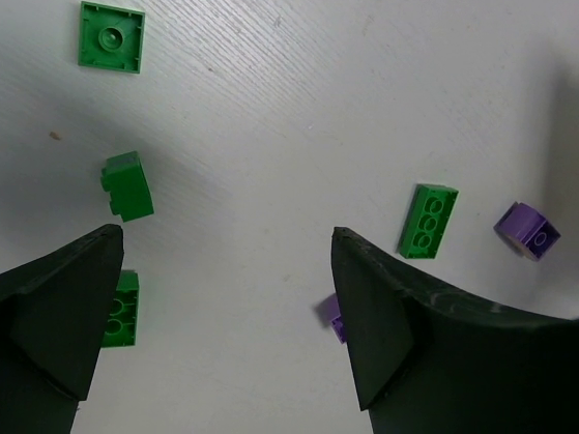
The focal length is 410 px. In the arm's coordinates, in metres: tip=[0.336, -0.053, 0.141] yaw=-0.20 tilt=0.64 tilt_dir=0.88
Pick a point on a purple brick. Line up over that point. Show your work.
Purple brick: at (522, 226)
Where the gripper would land: (167, 155)
Error right in the picture ≈ 0.311 m
Error up in the picture ≈ -0.084 m
Picture right, in the arm's axes = (cos(yaw), sin(yaw)) = (cos(-0.20), sin(-0.20)) = (0.980, -0.199)
Picture up, in the arm's axes = (-sin(yaw), cos(yaw)) = (0.199, 0.980)
Move = error right × picture right + error up × picture up = 0.311 × (0.980, -0.199) + (-0.084) × (0.199, 0.980) = (0.288, -0.144) m
New position = tip + move = (0.336, -0.053) + (0.288, -0.144) = (0.624, -0.197) m
Length of the move = √(0.288² + (-0.144)²) = 0.322 m
Lined up before moving (within 0.02 m)? 0.322 ≥ 0.02, so no
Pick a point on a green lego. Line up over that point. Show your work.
Green lego: at (110, 30)
Where the gripper would land: (167, 155)
Error right in the picture ≈ -0.028 m
Error up in the picture ≈ 0.075 m
Picture right, in the arm's axes = (cos(yaw), sin(yaw)) = (cos(-0.20), sin(-0.20)) = (0.980, -0.199)
Picture up, in the arm's axes = (-sin(yaw), cos(yaw)) = (0.199, 0.980)
Move = error right × picture right + error up × picture up = -0.028 × (0.980, -0.199) + 0.075 × (0.199, 0.980) = (-0.013, 0.079) m
New position = tip + move = (0.336, -0.053) + (-0.013, 0.079) = (0.323, 0.026) m
Length of the move = √((-0.013)² + 0.079²) = 0.080 m
Lined up before moving (within 0.02 m)? 0.080 ≥ 0.02, so no
